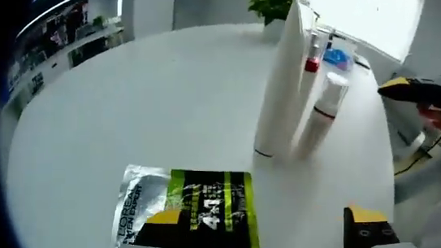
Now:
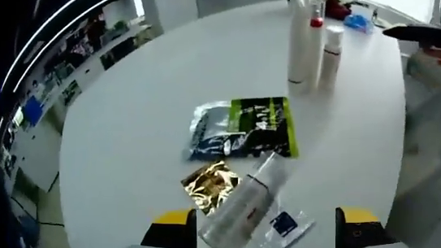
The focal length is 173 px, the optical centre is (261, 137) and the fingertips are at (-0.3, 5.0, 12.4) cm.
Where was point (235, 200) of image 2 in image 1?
out of view
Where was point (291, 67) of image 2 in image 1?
[265, 130]
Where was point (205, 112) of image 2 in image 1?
[136, 182]
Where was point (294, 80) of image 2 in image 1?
[263, 152]
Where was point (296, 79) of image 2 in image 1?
[267, 151]
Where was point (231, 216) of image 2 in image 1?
out of view
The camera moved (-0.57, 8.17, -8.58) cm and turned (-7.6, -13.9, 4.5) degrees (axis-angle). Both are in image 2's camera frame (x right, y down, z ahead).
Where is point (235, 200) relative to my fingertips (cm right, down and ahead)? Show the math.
Match in image 1: out of view, so can't triangulate
Depth by eye ≈ 15.7 cm
Right of the camera ≈ -2.5 cm
Down from the camera ≈ 6.1 cm
Offset = (right, down, depth) - fingertips = (-2.5, 6.1, 15.7) - (-0.3, 5.0, 12.4) = (-2.2, 1.1, 3.3) cm
Would the fingertips close on that exact spot? no
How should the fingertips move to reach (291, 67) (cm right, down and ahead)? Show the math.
Match in image 1: (265, 130)
Lens distortion: too large to triangulate
Depth by eye ≈ 24.8 cm
Right of the camera ≈ 4.8 cm
Down from the camera ≈ -10.8 cm
Offset = (right, down, depth) - fingertips = (4.8, -10.8, 24.8) - (-0.3, 5.0, 12.4) = (5.1, -15.8, 12.4) cm
Would the fingertips close on that exact spot? no
